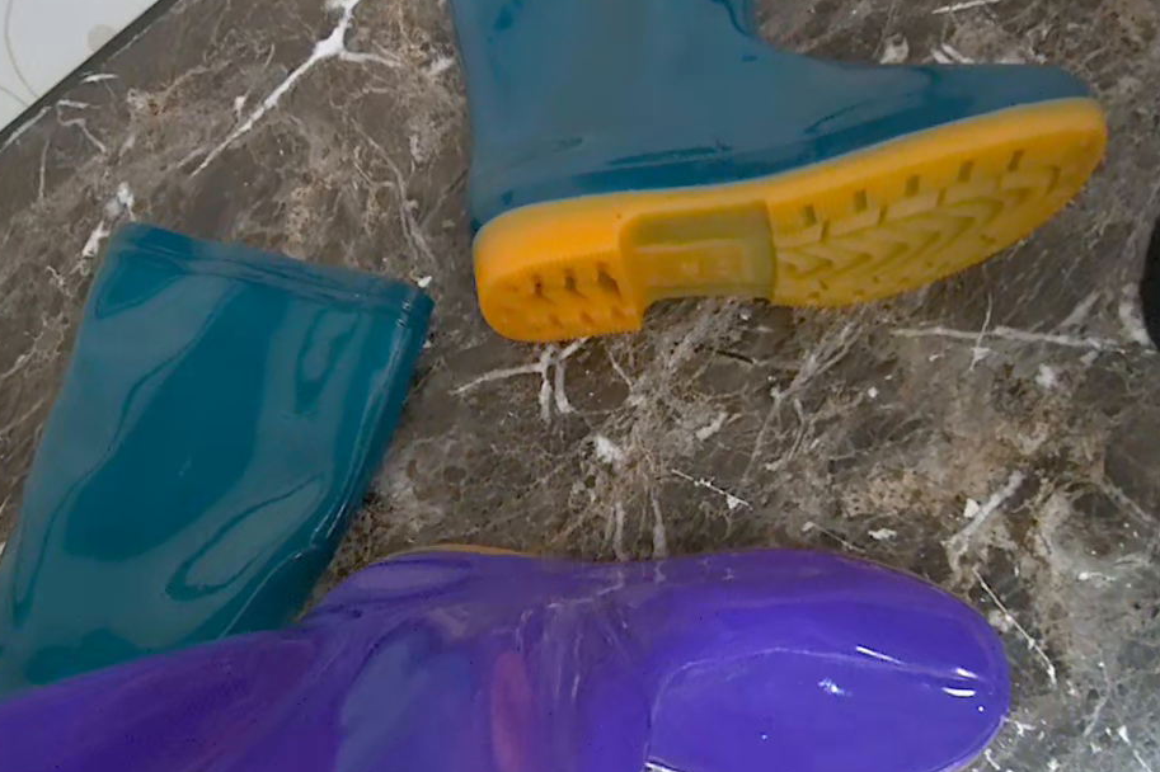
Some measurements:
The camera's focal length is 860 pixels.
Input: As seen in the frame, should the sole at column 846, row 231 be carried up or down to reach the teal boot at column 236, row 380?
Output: down
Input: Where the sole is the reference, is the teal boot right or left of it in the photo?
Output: left
